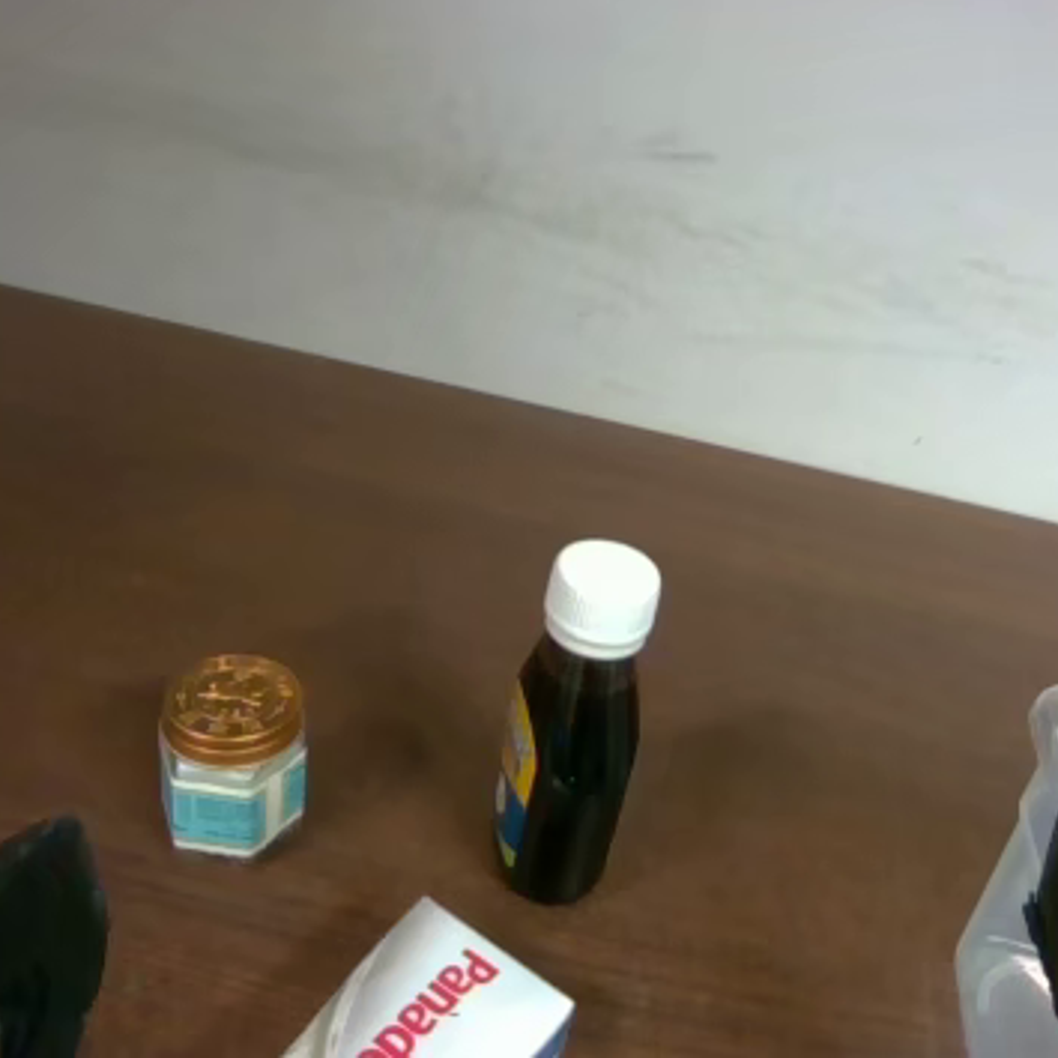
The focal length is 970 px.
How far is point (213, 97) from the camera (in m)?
0.59
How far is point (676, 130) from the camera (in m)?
0.56
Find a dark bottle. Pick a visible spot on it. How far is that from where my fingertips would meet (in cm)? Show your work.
Where the fingertips would meet: at (571, 865), depth ≈ 9.5 cm
Dark bottle: at (584, 727), depth ≈ 26.7 cm
Forward = object depth - fingertip depth = 26.7 - 9.5 = 17.2 cm
Right of the fingertips ≈ 0.2 cm
Down from the fingertips ≈ 2.3 cm
Total distance = sqrt(forward^2 + right^2 + down^2) = sqrt(17.2^2 + 0.2^2 + 2.3^2) = 17.4 cm
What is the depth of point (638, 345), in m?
0.61
